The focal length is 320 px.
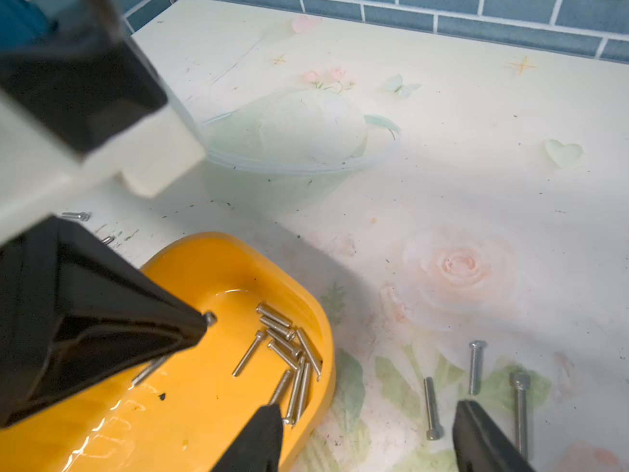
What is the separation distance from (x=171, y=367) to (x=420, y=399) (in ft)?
0.65

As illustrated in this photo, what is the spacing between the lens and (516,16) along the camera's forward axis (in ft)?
1.26

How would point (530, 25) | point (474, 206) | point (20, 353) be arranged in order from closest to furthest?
point (20, 353), point (474, 206), point (530, 25)

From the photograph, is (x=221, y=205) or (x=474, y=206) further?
(x=221, y=205)

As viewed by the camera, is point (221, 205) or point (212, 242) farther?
point (221, 205)

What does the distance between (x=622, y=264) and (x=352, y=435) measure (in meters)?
0.24

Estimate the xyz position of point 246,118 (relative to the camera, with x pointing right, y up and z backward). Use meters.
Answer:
(-0.085, 0.142, -0.437)

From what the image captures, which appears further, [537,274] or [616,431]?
[537,274]

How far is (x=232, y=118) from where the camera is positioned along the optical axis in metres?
0.44

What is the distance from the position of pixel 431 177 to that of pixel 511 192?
76 mm

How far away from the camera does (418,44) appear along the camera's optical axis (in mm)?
438

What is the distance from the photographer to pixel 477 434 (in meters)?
0.07

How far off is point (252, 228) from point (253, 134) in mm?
136

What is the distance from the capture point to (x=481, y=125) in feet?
1.10

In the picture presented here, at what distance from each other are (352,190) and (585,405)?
0.809ft

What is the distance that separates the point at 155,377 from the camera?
28.4cm

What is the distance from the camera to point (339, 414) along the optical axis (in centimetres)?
23.3

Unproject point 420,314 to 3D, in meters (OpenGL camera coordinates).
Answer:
(0.086, -0.059, -0.252)

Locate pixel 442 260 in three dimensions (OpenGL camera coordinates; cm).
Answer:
(11.3, -2.0, -26.9)

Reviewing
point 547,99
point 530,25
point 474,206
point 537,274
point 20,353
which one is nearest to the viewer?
point 20,353

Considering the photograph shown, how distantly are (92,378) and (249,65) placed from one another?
466 mm

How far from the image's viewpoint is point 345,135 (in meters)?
0.38

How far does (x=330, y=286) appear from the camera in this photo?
0.934 feet
